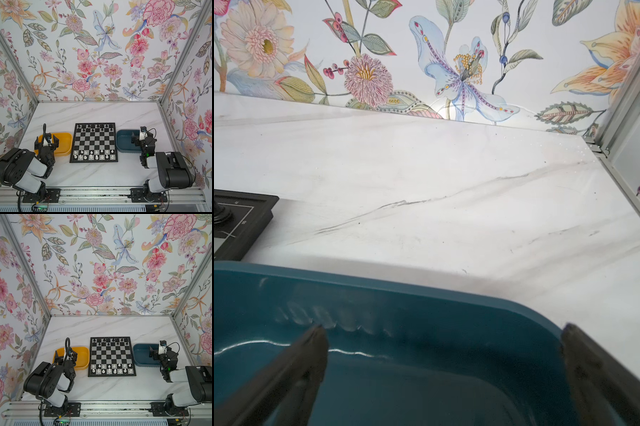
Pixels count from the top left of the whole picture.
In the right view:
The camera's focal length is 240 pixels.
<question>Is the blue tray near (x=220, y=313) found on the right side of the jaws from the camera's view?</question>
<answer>no</answer>
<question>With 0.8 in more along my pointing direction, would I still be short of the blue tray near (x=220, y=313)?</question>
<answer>yes</answer>
